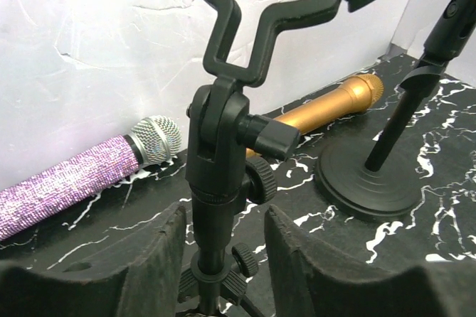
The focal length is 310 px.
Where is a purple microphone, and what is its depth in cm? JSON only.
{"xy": [5, 213], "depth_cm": 25.4}
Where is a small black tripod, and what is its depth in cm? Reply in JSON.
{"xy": [229, 179], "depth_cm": 11.3}
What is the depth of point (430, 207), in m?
0.320
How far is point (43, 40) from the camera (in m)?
0.228
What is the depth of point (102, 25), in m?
0.247
